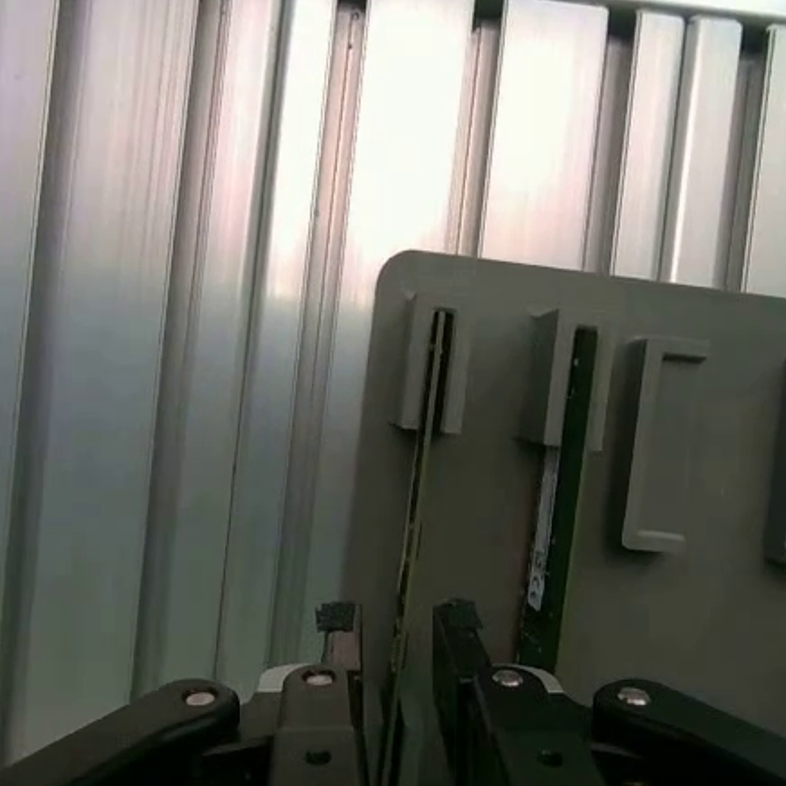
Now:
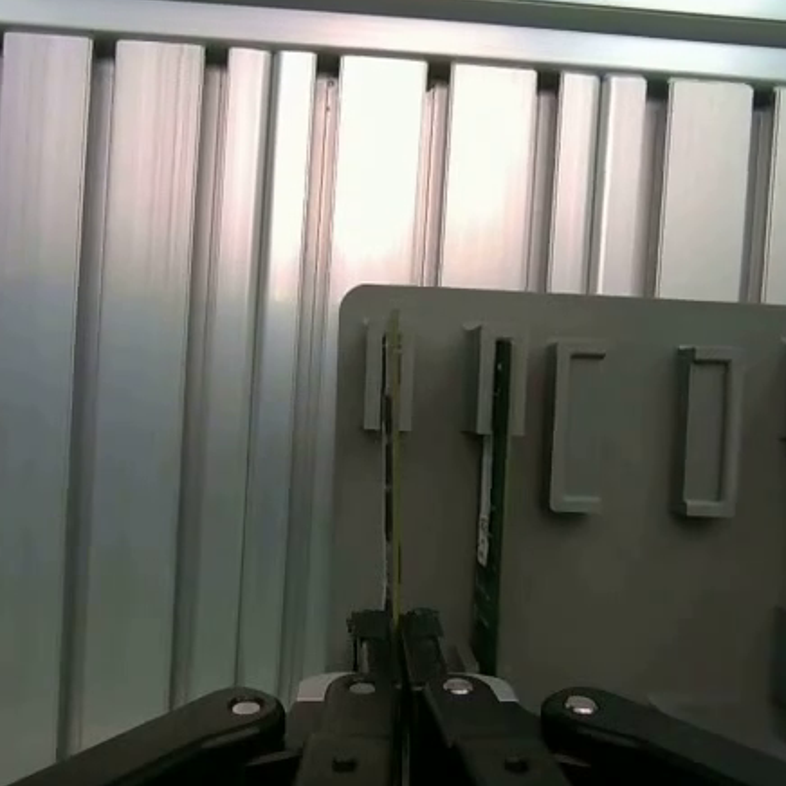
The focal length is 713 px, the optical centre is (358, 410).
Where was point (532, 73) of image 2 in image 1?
[603, 10]
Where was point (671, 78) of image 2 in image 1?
[773, 25]
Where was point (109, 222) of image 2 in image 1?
[76, 174]
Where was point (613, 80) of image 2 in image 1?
[702, 24]
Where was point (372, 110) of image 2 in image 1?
[404, 50]
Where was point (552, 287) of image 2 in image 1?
[618, 274]
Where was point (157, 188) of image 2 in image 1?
[137, 134]
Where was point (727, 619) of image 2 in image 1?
out of view
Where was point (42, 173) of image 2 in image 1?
out of view
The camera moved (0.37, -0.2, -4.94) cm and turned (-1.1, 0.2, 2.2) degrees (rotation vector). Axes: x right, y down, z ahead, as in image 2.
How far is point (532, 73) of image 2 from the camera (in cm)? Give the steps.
In image 1: (603, 10)
Lens distortion: small
Corrected for the turn = (603, 10) rotated by (1.1, -0.2, -2.2) degrees = (587, -17)
Disparity in y = -17 - 73 = -90 px
Pixels from centre = -17 - 410 = -427 px
Depth = (focal length · move down - pixels from centre · move ahead) / disparity = (713 · (-0.2) - (-427) · (-4.94)) / (-90) = (-142.6 - 2109.38) / (-90) = -2251.98 / (-90) = 25.0 cm
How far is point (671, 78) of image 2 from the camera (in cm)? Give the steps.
In image 1: (773, 25)
Lens distortion: small
Corrected for the turn = (773, 25) rotated by (1.1, -0.2, -2.2) degrees = (759, -8)
Disparity in x = 759 - 671 = 88 px
Pixels from centre = 759 - 358 = 401 px
Depth = (focal length · move right - pixels from centre · move ahead) / disparity = (713 · 0.37 - 401 · (-4.94)) / 88 = (263.81 - (-1980.94)) / 88 = 2244.75 / 88 = 25.5 cm
